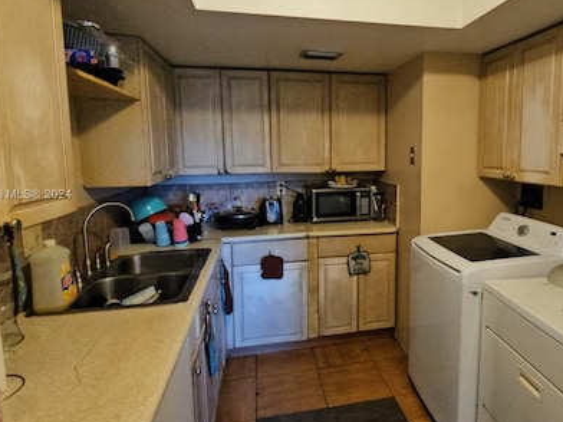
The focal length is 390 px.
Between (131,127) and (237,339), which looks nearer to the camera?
(131,127)

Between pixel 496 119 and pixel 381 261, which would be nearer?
pixel 496 119

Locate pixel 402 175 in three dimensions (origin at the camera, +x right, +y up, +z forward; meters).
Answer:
(0.87, 0.25, 2.64)

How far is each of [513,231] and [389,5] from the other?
1.37 metres

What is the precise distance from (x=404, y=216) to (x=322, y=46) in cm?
125

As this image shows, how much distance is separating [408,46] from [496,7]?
0.65m

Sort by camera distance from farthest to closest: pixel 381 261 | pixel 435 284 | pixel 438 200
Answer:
pixel 381 261 → pixel 438 200 → pixel 435 284

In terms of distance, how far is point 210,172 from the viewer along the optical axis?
2.98m

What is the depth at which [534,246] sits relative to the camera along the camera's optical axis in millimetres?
1812

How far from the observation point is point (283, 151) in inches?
117

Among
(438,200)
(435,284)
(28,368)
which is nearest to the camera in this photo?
(28,368)

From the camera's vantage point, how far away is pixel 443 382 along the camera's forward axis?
1888 millimetres

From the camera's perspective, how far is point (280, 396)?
7.91 ft

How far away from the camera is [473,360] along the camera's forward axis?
67.2 inches

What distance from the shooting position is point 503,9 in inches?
58.7

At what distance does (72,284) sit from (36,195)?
640 millimetres

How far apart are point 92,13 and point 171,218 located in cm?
125

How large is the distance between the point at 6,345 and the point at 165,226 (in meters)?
1.28

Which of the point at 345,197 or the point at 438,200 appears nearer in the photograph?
the point at 438,200

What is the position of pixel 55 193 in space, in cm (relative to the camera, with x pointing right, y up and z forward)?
(-63, 5, 123)

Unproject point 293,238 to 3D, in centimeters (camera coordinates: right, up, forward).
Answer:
(10, -19, 274)

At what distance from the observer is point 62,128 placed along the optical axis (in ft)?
4.21

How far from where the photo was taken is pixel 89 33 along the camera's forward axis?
158cm
